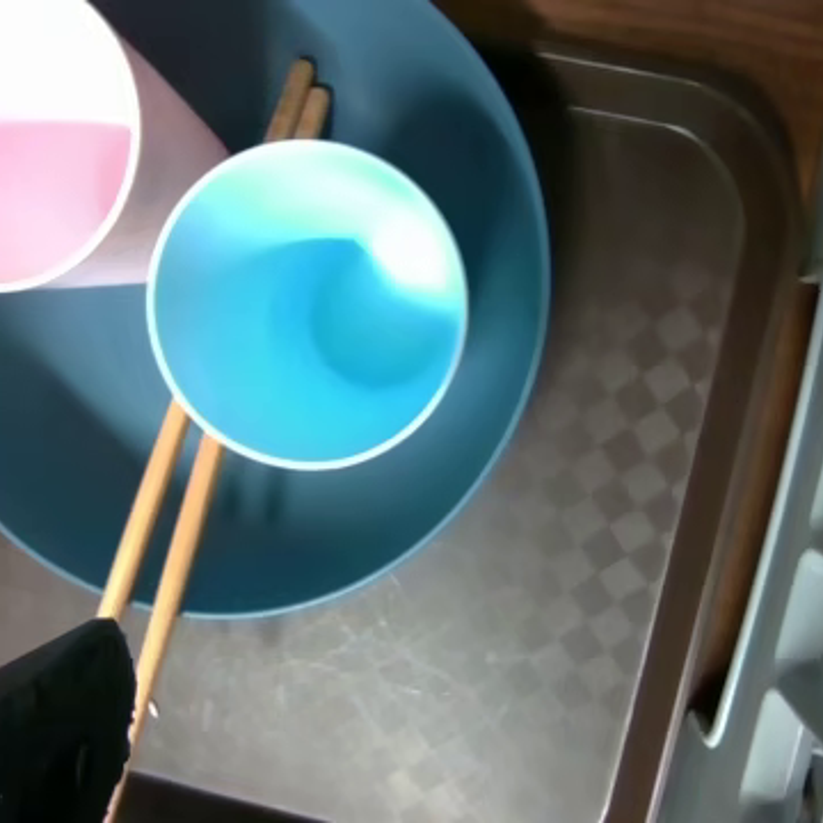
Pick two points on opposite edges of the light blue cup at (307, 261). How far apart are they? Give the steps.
Real size ≈ 7.5 cm
Edge pixels: (307, 140), (307, 467)
Size in the image = 467 - 140 = 327 px
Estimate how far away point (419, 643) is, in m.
0.267
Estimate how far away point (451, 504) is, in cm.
21.3
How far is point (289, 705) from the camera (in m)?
0.274
